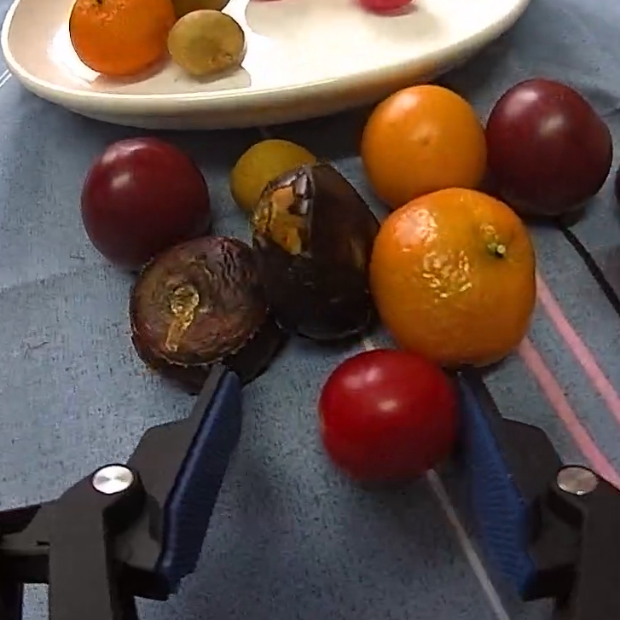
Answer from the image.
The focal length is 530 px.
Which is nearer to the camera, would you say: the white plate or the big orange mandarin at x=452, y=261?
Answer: the big orange mandarin
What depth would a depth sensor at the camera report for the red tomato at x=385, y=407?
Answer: 10.0 cm
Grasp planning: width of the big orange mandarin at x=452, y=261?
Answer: 3.8 cm
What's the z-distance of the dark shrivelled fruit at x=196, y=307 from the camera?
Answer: 12.3 cm
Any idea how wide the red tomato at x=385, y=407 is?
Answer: 2.8 cm
